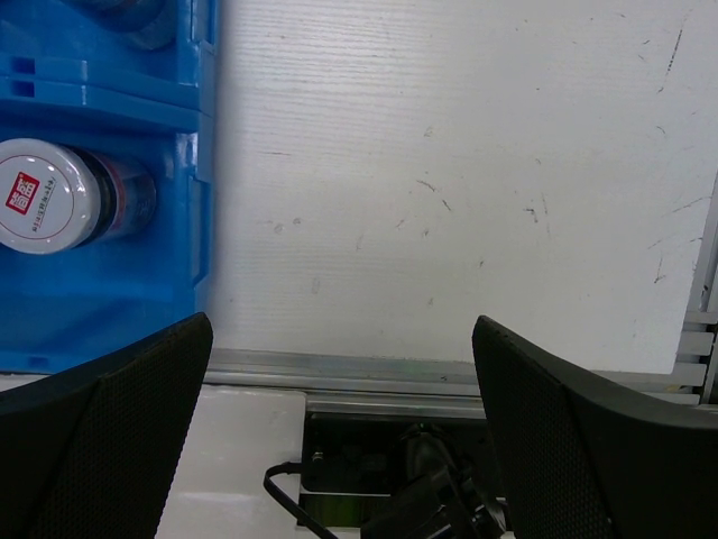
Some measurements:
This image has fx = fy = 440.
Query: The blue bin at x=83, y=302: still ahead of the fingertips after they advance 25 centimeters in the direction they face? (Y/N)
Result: N.
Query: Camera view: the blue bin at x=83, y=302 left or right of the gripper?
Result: Left.
